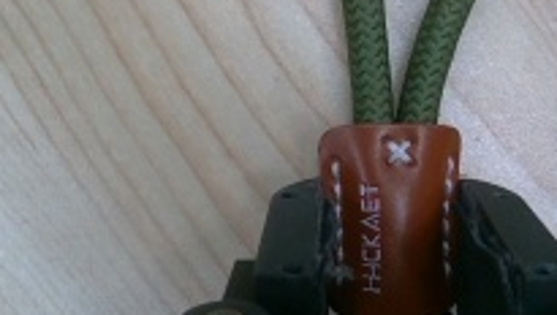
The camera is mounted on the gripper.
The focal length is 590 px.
What's the z-distance of the surface at (50,215) from the camera? In inches, please.
roughly 4.5 in
Camera-to-surface at (414,305) range? In inches, please.
roughly 3.2 in
distance from camera to the surface at (289,313)? In inches, please.
roughly 2.8 in
So how far away from us is the surface at (490,4) in this picture? In inches, please.
roughly 4.2 in
Which has the lower depth value, the surface at (243,172) or the surface at (452,283)?
the surface at (452,283)
